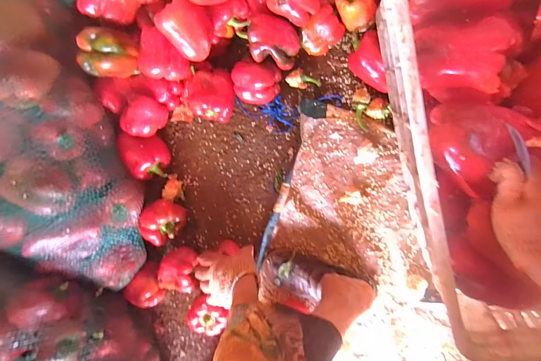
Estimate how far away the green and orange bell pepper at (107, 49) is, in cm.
63.3
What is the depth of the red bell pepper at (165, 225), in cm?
69.5
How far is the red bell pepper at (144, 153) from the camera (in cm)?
70.4
